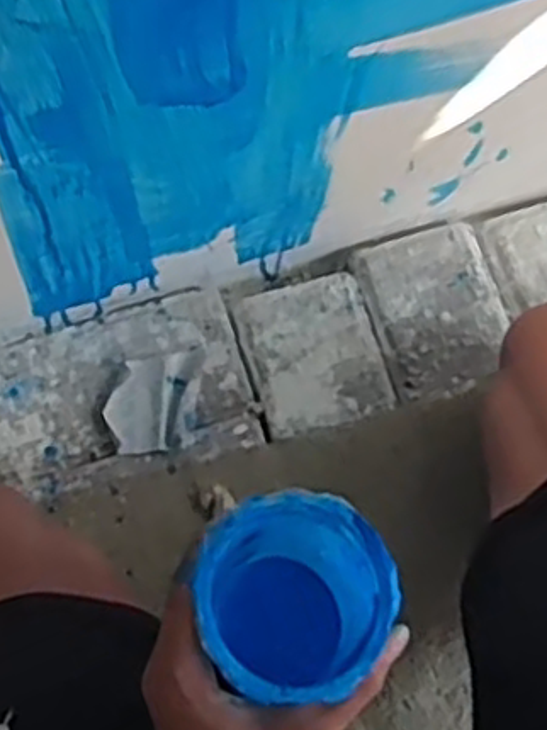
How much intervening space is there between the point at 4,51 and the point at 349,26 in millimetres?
181

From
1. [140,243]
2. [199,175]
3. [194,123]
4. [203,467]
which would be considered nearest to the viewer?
[194,123]

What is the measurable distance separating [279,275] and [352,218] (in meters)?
0.087

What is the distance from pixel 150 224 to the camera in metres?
0.674

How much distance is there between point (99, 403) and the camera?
2.590ft

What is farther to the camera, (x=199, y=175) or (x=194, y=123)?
(x=199, y=175)

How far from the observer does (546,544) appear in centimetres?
60.6

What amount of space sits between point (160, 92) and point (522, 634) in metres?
0.361

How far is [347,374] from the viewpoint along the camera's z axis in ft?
2.667

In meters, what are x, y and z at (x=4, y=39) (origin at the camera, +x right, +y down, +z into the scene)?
(-0.122, -0.147, 0.433)

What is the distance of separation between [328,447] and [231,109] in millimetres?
323

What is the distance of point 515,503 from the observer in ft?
2.103

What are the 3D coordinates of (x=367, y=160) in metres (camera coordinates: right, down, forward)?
(0.072, -0.158, 0.764)

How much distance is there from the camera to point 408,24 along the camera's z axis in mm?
527

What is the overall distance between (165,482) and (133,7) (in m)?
0.420

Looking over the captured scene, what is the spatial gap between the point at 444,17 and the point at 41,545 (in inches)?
16.24

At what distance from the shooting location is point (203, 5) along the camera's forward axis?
453 millimetres

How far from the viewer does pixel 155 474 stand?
77.7cm

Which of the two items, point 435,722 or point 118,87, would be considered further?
point 435,722

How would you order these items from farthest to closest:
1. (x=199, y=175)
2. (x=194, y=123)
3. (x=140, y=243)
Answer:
(x=140, y=243) → (x=199, y=175) → (x=194, y=123)

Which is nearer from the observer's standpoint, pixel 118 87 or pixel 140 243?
pixel 118 87

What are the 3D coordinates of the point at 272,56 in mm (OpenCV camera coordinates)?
(0, -162, 512)

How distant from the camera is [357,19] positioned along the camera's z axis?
0.506 meters
